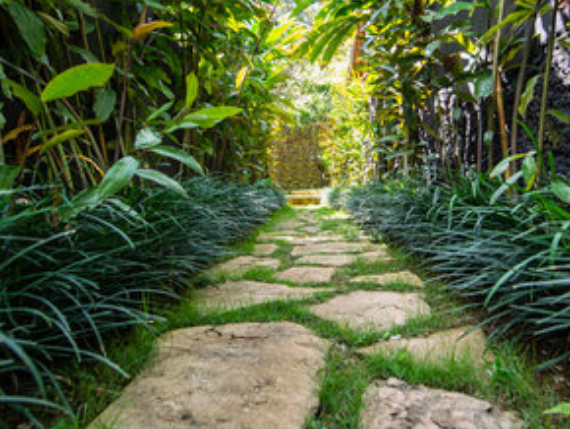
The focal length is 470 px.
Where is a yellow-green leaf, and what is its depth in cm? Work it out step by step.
Pixel: (77, 81)
Opposite edges: (42, 95), (113, 67)
Span in the image = sqrt((113 - 42)^2 + (95 - 67)^2) = 76 px
Actual span ≈ 19.8 cm
Distance from the camera = focal length * actual span / span in the image = 470 * 19.8 / 76 = 122.4 cm
